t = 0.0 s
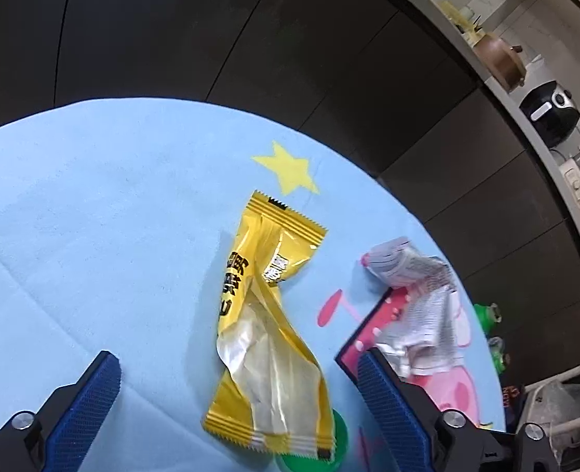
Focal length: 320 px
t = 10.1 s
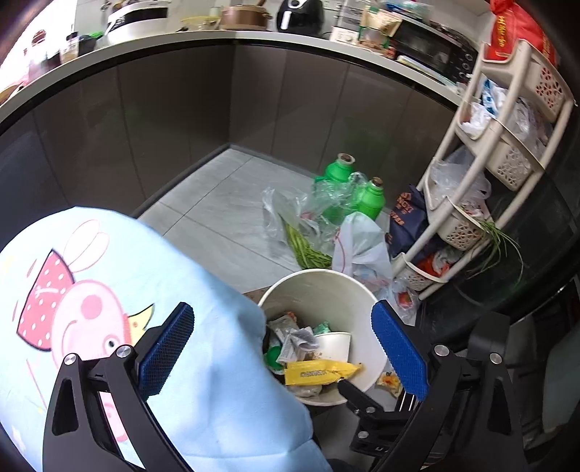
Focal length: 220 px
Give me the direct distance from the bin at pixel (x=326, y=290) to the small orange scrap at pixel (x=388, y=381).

57.6 cm

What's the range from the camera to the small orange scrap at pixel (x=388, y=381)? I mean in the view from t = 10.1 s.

62.5 cm

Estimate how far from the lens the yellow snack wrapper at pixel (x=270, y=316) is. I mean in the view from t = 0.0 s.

12.9 cm

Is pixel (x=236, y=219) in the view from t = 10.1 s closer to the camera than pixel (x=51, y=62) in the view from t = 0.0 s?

nope

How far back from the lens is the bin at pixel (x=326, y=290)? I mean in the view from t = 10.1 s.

36.3 cm

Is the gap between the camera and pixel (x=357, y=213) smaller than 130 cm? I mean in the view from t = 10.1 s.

yep

